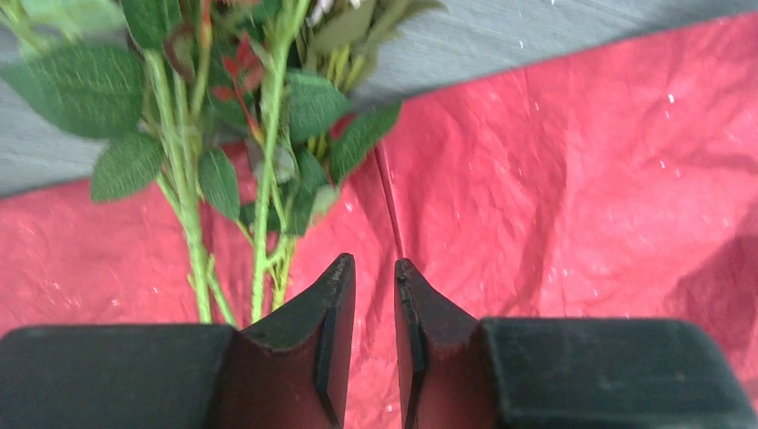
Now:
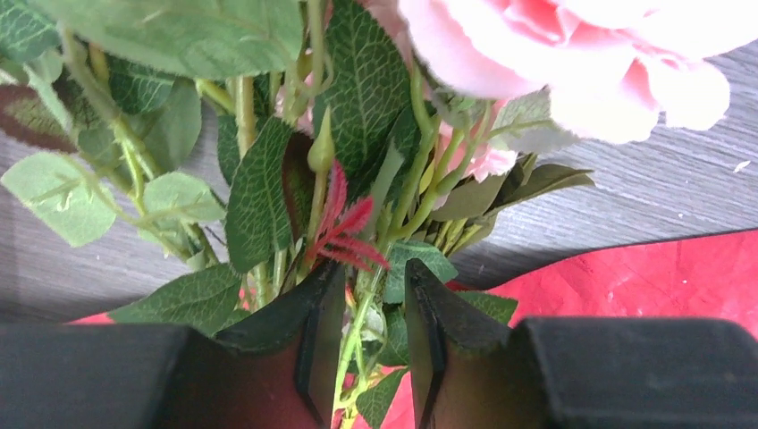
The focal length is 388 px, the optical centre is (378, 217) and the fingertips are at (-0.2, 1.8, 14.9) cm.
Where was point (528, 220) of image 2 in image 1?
[405, 56]
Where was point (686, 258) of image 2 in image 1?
[532, 84]
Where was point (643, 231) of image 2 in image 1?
[496, 60]
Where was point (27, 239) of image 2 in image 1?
out of view
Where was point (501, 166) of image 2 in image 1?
out of view
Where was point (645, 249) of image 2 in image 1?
[502, 78]
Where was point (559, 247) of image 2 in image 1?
[434, 80]
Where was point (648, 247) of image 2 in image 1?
[503, 75]
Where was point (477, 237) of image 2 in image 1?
[364, 74]
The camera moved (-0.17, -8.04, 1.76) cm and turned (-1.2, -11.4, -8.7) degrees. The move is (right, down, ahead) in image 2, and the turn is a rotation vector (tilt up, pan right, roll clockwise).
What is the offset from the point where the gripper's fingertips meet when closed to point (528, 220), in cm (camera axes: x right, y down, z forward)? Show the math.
In image 1: (405, 56)
Lens distortion: small
Without the rotation = (405, 56) rotated by (1.2, 11.4, 8.7) degrees = (511, 52)
Parallax in y = 52 - 220 = -168 px
Pixels from centre = 52 - 217 = -165 px
Depth = (focal length × move down - pixels from centre × move ahead) / parallax = (388 × (-8.04) - (-165) × 1.76) / (-168) = (-3119.52 - (-290.4)) / (-168) = -2829.12 / (-168) = 16.8 cm
Right of the camera = (x - centre x) × depth / focal length = (528 - 378) × 16.8 / 388 = 6.5 cm
Down from the camera = (y - centre y) × depth / focal length = (220 - 217) × 16.8 / 388 = 0.1 cm
From the fingertips = (right, down, depth) - fingertips = (6.5, 0.1, 16.8) - (-0.2, 1.8, 14.9) = (6.7, -1.7, 1.9) cm
If I closed now, would that point be between the fingertips? no
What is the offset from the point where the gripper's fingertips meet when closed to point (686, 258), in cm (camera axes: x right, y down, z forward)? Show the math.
In image 1: (532, 84)
Lens distortion: small
Without the rotation = (532, 84) rotated by (1.2, 11.4, 8.7) degrees = (654, 93)
Parallax in y = 93 - 258 = -165 px
Pixels from centre = 93 - 217 = -124 px
Depth = (focal length × move down - pixels from centre × move ahead) / parallax = (388 × (-8.04) - (-124) × 1.76) / (-165) = (-3119.52 - (-218.24)) / (-165) = -2901.28 / (-165) = 17.6 cm
Right of the camera ≈ 14.2 cm
Down from the camera ≈ 1.9 cm
From the fingertips = (right, down, depth) - fingertips = (14.2, 1.9, 17.6) - (-0.2, 1.8, 14.9) = (14.4, 0.1, 2.7) cm
If I closed now, would that point be between the fingertips? no
